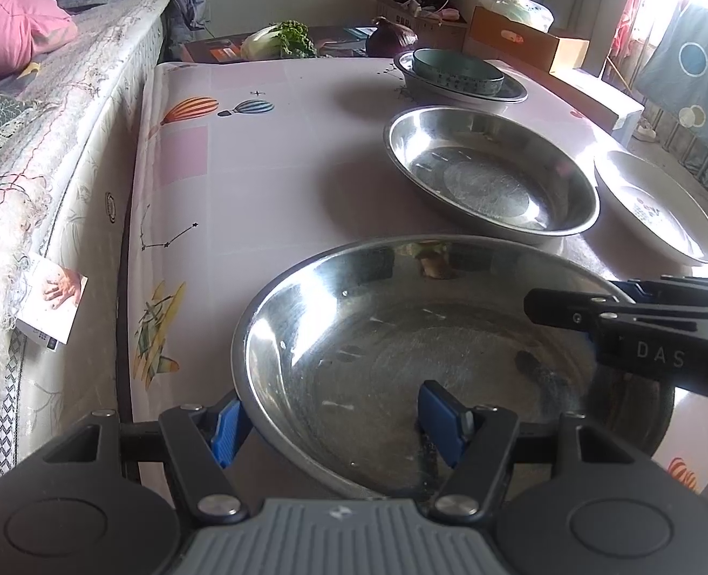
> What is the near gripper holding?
Nothing; its jaws are open
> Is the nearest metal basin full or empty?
The nearest metal basin is empty.
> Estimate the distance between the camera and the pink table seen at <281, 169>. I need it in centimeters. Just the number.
32.4
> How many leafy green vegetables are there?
There is one leafy green vegetable.
